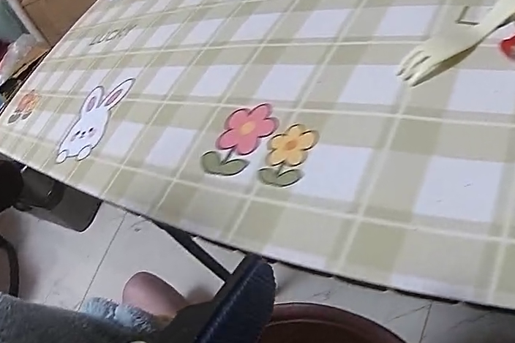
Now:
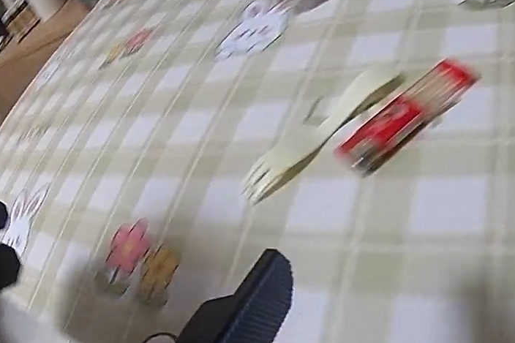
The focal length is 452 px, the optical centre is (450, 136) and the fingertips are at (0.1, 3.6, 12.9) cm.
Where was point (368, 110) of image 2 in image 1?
out of view
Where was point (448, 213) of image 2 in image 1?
out of view
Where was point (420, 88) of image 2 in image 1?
out of view
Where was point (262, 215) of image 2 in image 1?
[419, 98]
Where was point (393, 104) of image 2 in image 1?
out of view
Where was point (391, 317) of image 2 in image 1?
out of view
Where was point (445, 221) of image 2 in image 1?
out of view
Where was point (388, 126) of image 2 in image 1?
out of view
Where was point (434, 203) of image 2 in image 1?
out of view
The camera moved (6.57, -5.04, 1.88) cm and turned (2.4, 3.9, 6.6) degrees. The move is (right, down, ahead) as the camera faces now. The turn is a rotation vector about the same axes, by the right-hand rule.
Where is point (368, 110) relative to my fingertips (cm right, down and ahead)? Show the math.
Same point in image 1: out of view, so can't triangulate
Depth ≈ 26.3 cm
Right of the camera = (x - centre x) × depth / focal length = (368 - 450) × 26.3 / 452 = -4.8 cm
Down from the camera = (y - centre y) × depth / focal length = (110 - 136) × 26.3 / 452 = -1.5 cm
Offset = (right, down, depth) - fingertips = (-4.8, -1.5, 26.3) - (0.1, 3.6, 12.9) = (-4.9, -5.1, 13.4) cm
Between the fingers? no
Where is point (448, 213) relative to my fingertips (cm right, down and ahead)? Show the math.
Same point in image 1: out of view, so can't triangulate
Depth ≈ 20.6 cm
Right of the camera = (x - centre x) × depth / focal length = (448 - 450) × 20.6 / 452 = -0.1 cm
Down from the camera = (y - centre y) × depth / focal length = (213 - 136) × 20.6 / 452 = 3.5 cm
Offset = (right, down, depth) - fingertips = (-0.1, 3.5, 20.6) - (0.1, 3.6, 12.9) = (-0.2, -0.1, 7.7) cm
Between the fingers? no
